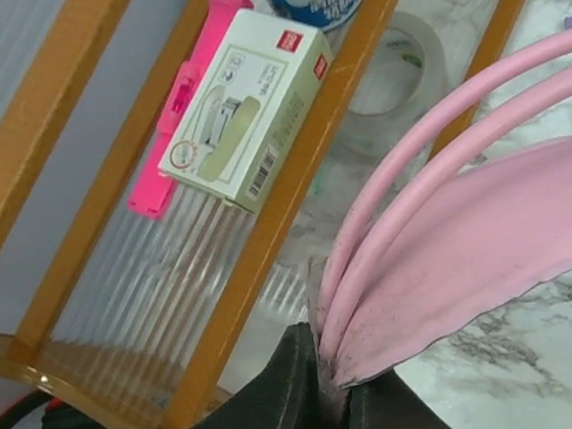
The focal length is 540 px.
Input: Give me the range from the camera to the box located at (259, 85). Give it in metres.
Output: Roughly 0.309 metres
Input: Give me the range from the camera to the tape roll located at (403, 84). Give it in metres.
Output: Roughly 0.442 metres
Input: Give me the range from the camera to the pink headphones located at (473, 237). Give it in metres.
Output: Roughly 0.109 metres
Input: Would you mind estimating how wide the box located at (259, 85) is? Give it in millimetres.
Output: Roughly 62 millimetres
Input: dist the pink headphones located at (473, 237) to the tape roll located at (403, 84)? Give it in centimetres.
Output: Roughly 36.4 centimetres
